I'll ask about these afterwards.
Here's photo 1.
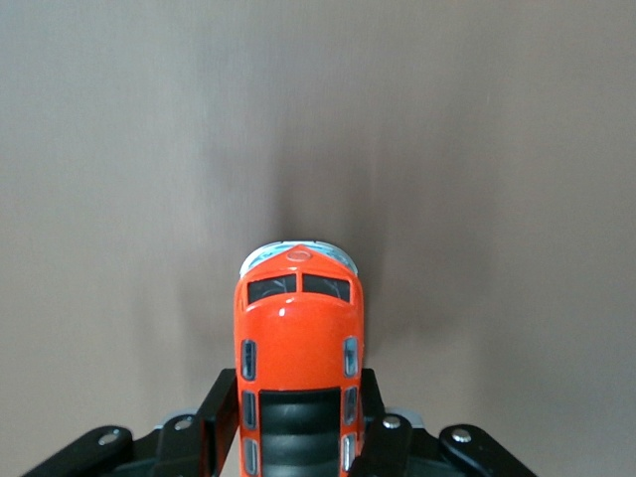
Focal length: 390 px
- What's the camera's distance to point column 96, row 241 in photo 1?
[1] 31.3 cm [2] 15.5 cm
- [2]
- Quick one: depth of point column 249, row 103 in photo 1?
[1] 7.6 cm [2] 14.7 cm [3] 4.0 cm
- [2]
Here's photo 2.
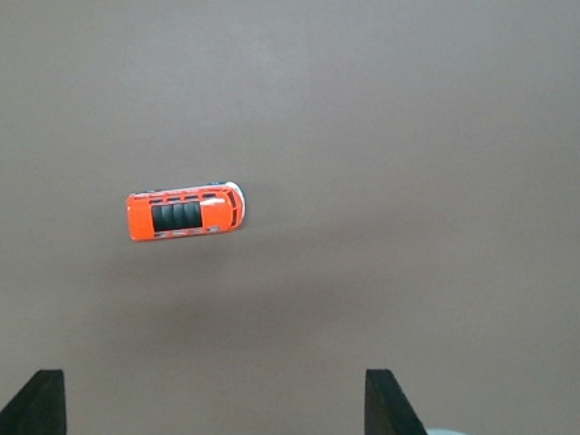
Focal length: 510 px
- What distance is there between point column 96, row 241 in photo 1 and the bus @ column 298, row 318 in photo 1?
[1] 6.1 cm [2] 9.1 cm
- [2]
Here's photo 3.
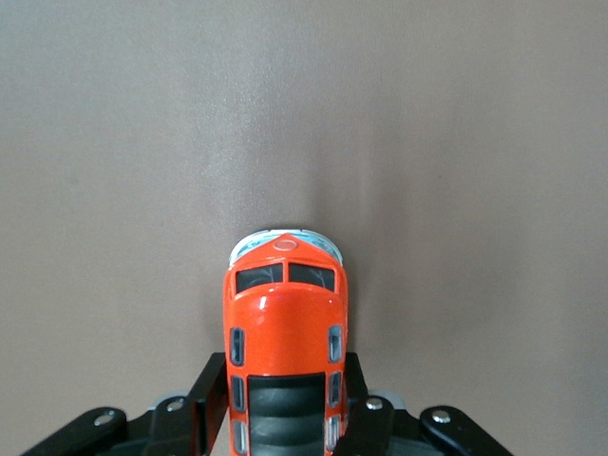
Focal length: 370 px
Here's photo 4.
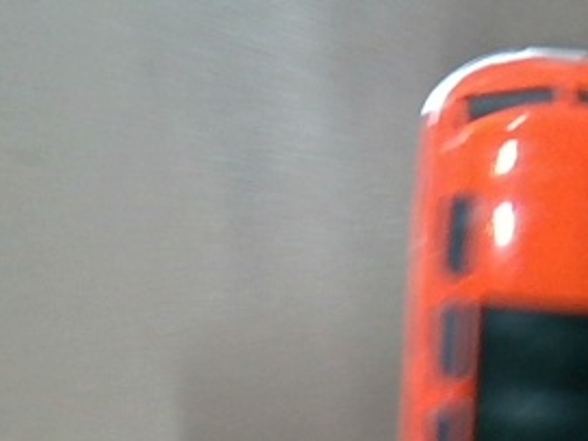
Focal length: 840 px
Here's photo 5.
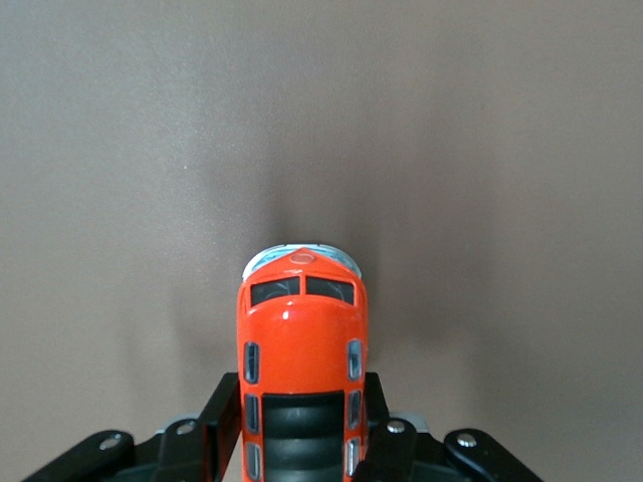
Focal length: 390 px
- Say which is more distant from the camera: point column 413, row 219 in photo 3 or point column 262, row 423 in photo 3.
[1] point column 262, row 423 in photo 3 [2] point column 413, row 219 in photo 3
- [2]
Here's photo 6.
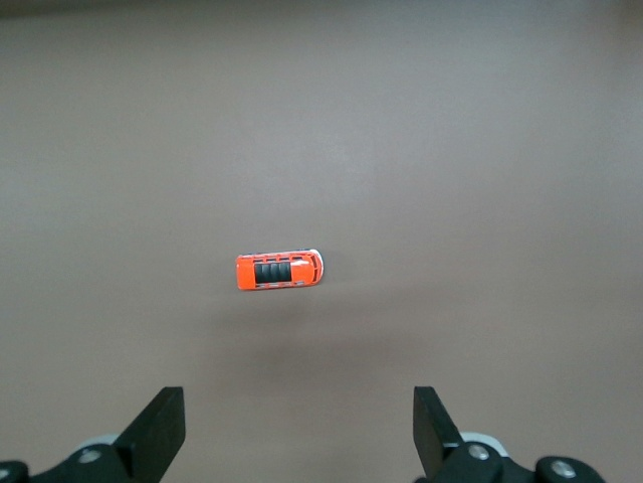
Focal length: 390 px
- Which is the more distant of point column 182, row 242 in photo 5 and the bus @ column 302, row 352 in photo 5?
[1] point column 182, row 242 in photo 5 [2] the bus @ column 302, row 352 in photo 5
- [1]
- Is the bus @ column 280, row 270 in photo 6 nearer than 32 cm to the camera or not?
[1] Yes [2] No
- [2]
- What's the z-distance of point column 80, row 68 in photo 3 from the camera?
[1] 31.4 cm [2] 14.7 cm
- [2]
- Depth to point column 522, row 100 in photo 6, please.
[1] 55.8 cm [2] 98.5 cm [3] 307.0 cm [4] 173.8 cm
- [1]
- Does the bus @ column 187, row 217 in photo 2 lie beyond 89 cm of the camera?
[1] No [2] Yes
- [1]
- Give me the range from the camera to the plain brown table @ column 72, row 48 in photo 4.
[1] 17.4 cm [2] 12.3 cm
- [1]
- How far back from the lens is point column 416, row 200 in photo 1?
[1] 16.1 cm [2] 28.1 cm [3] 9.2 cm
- [1]
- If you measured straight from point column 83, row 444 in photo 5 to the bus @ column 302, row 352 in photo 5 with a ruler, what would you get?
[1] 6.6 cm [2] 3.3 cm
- [1]
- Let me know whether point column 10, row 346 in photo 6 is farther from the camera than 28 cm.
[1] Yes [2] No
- [1]
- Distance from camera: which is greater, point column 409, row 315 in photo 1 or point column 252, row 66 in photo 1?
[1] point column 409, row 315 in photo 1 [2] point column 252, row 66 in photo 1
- [1]
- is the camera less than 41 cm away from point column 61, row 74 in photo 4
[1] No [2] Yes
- [2]
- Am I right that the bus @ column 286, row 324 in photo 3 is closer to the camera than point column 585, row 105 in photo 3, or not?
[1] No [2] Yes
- [2]
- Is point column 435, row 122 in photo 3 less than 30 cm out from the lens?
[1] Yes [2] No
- [1]
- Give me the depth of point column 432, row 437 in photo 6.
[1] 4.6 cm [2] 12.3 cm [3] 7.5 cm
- [2]
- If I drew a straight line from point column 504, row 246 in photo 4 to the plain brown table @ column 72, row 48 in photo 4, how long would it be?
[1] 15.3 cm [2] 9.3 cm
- [2]
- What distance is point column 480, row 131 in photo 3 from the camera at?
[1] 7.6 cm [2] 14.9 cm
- [2]
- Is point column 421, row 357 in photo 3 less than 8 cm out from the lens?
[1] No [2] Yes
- [1]
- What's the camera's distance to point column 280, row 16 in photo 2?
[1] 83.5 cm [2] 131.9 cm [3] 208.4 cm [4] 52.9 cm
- [4]
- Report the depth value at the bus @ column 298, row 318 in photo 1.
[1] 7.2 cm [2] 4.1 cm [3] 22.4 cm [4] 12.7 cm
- [4]
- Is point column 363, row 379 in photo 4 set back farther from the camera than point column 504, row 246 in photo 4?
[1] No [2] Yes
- [2]
